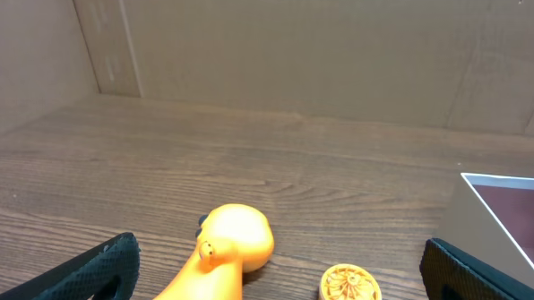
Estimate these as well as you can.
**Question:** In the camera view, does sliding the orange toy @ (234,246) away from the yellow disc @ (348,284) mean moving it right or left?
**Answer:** left

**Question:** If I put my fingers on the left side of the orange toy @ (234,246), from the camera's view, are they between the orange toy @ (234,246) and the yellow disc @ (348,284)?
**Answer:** no

